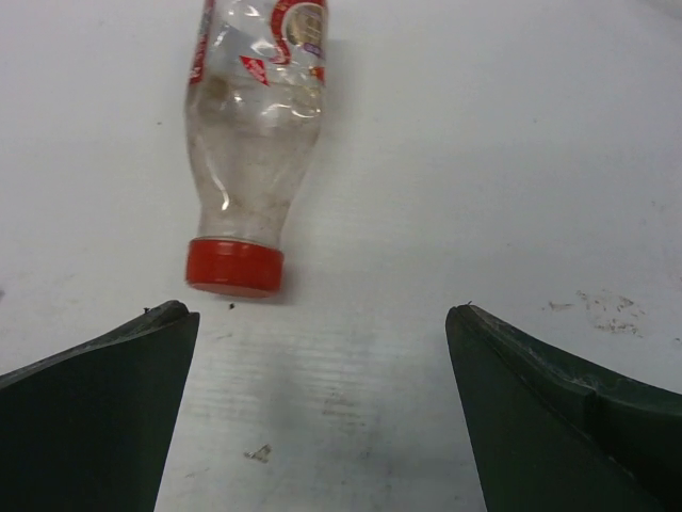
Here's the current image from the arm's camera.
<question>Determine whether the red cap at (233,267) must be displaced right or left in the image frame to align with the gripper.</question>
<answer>right</answer>
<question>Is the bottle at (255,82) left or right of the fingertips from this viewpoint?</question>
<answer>left</answer>
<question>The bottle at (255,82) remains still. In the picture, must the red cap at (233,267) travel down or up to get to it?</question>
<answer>up</answer>
